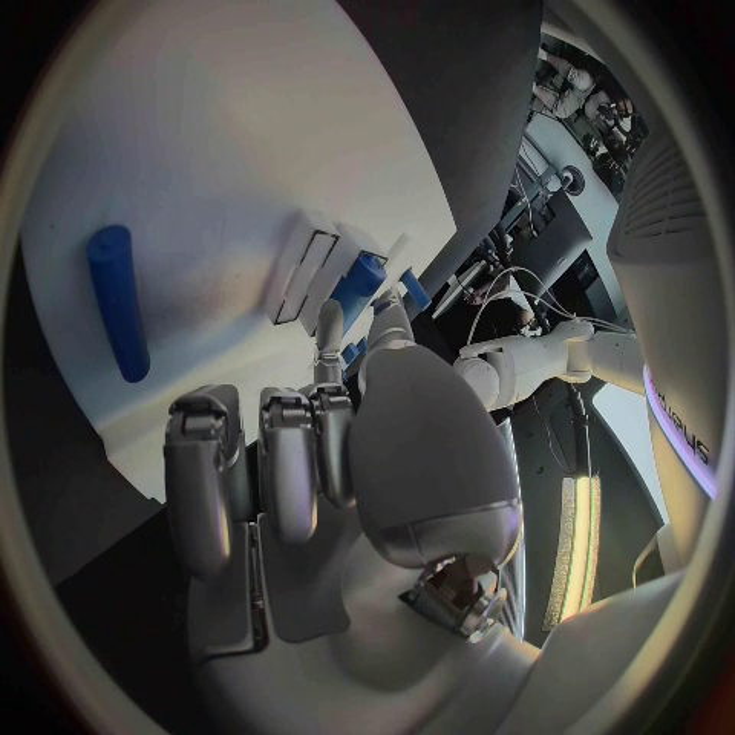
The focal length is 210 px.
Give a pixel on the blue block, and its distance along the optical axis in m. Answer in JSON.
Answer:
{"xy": [362, 285], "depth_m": 0.125}

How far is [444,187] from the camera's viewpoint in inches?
6.29

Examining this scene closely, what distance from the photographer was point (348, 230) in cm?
11.4

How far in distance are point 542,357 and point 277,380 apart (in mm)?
490

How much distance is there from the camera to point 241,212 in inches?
2.53

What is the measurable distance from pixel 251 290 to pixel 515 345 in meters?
0.441

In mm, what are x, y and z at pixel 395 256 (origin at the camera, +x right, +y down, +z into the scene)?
(33, -86, 190)

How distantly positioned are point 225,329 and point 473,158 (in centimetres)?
25.2

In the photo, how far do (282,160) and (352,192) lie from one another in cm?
4.8

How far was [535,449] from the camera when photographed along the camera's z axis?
2.039m

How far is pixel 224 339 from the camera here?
10.8cm

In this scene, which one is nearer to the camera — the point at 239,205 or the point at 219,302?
the point at 239,205

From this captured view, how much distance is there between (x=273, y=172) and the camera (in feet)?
0.203

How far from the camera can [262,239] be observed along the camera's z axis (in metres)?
0.082

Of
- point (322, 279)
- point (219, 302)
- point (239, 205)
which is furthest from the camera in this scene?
point (322, 279)

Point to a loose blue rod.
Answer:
(117, 297)

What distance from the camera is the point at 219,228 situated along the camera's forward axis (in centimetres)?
6.2

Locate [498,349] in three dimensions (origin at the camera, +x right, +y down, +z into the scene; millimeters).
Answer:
(268, -25, 353)

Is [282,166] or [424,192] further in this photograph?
[424,192]
